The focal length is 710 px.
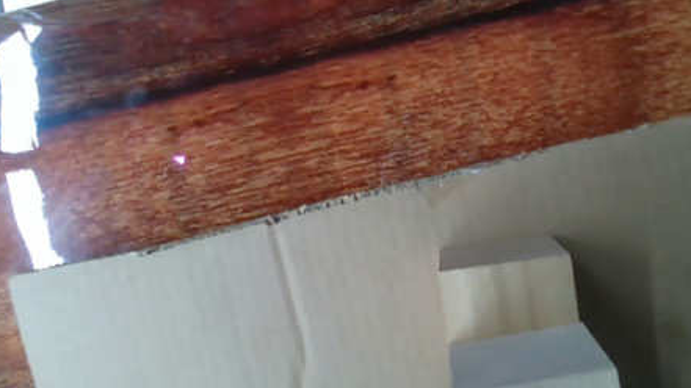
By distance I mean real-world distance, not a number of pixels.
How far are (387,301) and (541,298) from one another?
9.6 centimetres

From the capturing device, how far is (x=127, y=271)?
0.392m

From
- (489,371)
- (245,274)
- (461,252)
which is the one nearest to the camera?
(489,371)

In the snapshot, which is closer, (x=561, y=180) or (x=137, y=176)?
(x=561, y=180)

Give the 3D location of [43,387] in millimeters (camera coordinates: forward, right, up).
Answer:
(403, -166, -107)

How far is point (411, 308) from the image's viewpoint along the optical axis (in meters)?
0.372

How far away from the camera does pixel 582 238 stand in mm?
359

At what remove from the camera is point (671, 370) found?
358mm

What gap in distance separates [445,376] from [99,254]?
0.653ft

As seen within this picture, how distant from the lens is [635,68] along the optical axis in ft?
1.159

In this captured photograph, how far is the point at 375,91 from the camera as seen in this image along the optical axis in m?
0.371

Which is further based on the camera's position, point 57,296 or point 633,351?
point 57,296

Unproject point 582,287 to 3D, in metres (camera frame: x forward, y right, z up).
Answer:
(0.360, 0.123, -0.049)

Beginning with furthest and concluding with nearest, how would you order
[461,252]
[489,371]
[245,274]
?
1. [245,274]
2. [461,252]
3. [489,371]

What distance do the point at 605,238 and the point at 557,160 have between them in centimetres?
4.8

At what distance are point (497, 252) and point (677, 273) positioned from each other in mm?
101

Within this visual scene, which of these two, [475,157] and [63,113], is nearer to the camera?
[475,157]

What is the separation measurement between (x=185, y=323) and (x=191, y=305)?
0.033ft

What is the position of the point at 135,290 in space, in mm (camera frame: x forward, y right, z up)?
(392, -113, -52)

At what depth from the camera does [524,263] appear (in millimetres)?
303

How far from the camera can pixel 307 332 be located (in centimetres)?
38.1

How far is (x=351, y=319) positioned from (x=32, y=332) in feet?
0.578

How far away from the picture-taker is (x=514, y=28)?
359 mm
